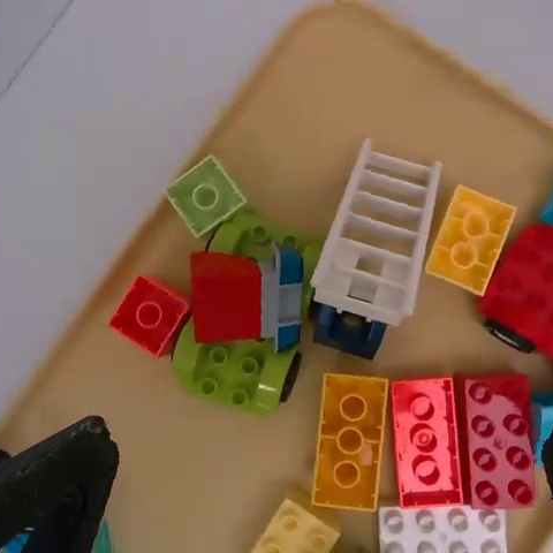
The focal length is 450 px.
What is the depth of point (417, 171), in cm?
24.4
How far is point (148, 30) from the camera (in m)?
0.264
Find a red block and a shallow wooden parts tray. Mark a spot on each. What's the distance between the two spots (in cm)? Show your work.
Red block: pixel (425, 442), depth ~ 23.0 cm
Shallow wooden parts tray: pixel (327, 86), depth ~ 25.6 cm
Offset across the image ~ 20.0 cm
Depth offset = 25.6 - 23.0 = 2.6 cm
Distance = sqrt(offset across the image**2 + depth offset**2) = sqrt(20.0**2 + 2.6**2) = 20.2 cm
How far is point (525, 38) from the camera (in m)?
0.252
